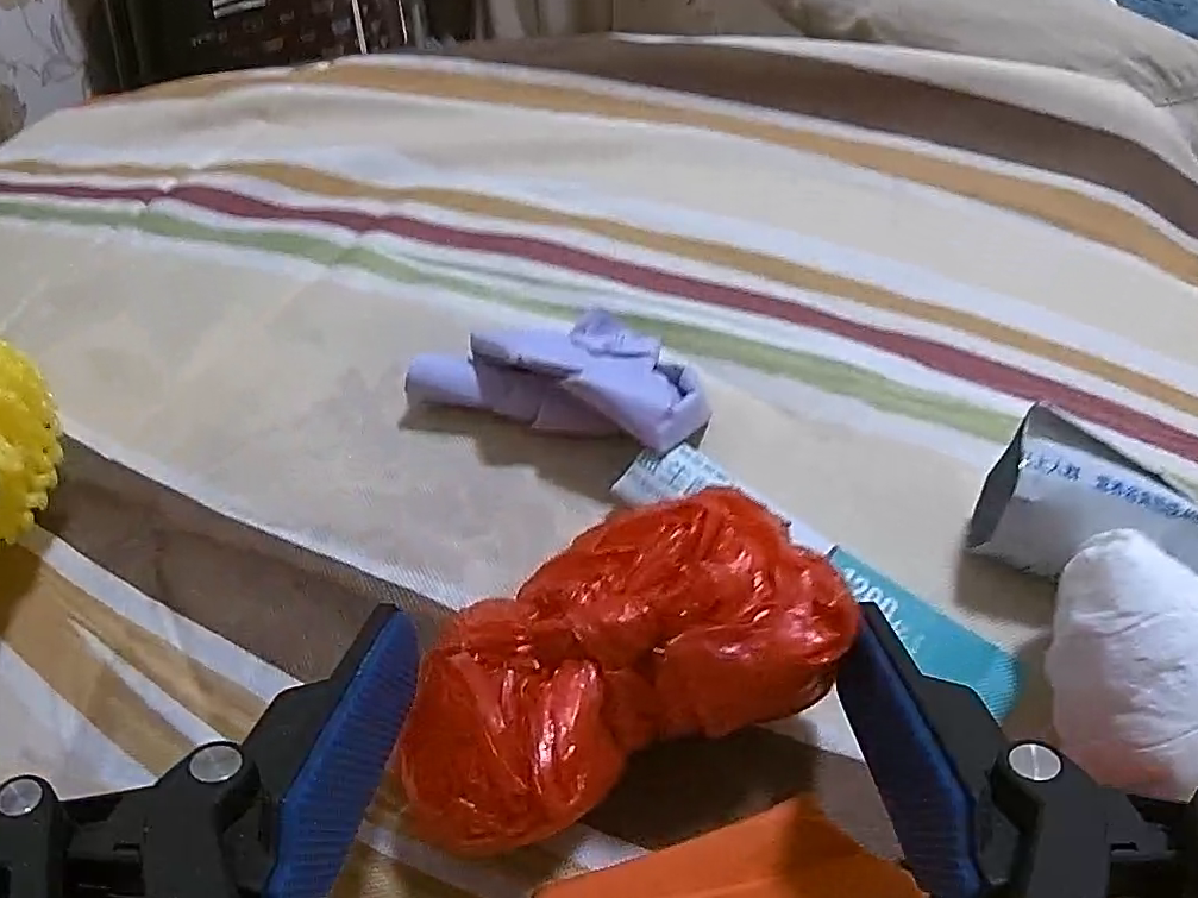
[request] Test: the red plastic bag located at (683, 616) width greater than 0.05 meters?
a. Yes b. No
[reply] b
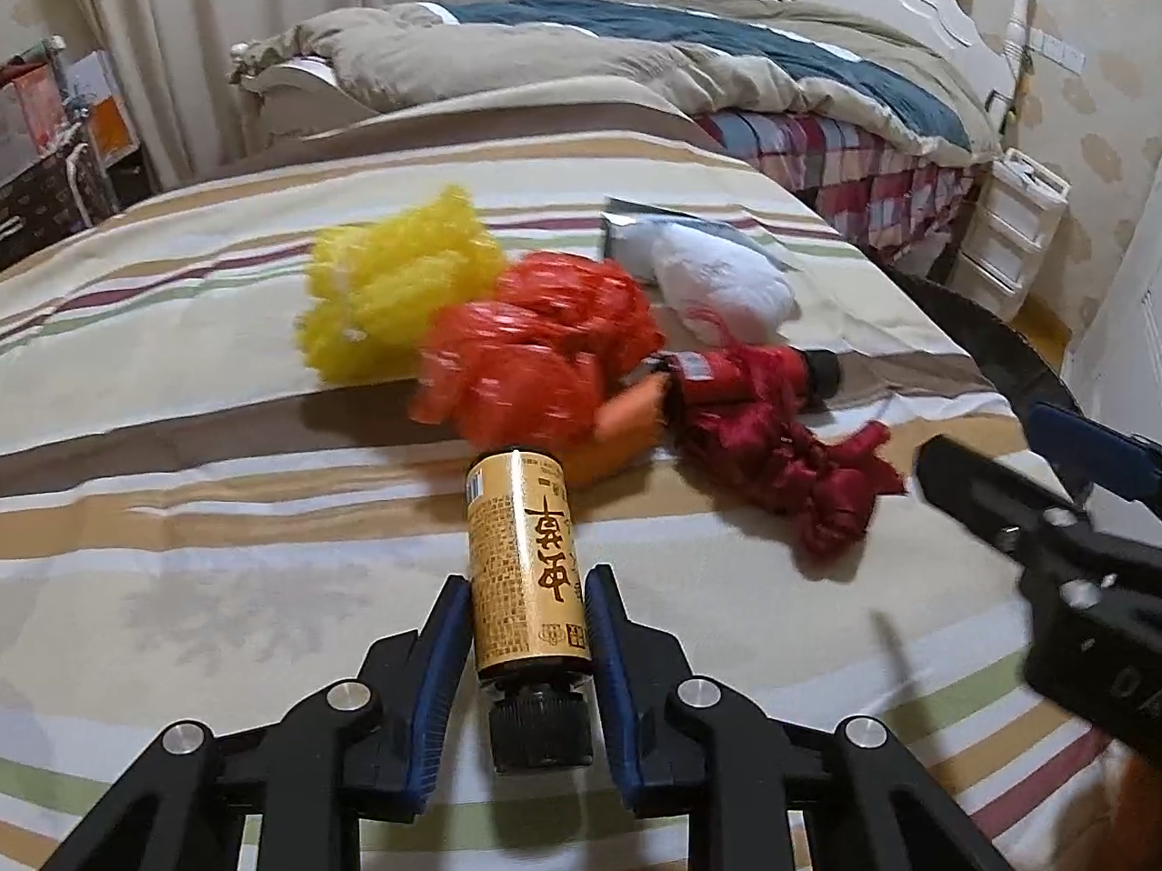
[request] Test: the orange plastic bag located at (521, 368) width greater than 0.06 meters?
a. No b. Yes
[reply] a
